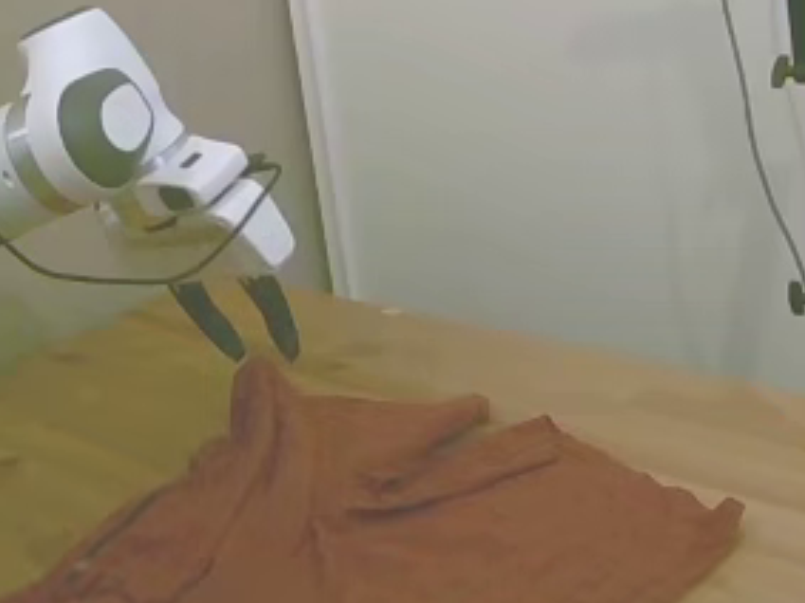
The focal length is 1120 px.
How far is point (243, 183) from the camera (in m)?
0.91
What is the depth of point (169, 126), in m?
0.92
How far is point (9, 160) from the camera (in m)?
0.81
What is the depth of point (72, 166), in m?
0.80
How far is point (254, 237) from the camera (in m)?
0.89
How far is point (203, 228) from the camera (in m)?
0.93
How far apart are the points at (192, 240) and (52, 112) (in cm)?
19.4
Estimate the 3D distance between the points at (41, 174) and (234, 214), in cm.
15.6
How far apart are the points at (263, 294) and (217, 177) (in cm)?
12.2
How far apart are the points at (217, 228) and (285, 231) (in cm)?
5.6
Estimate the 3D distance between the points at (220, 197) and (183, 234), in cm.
7.3
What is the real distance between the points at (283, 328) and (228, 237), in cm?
11.1
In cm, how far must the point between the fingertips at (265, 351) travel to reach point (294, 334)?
4.5
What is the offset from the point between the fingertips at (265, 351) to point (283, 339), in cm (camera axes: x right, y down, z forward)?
1.9, -1.7, -4.0
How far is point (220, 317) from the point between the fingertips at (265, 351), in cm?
5.2
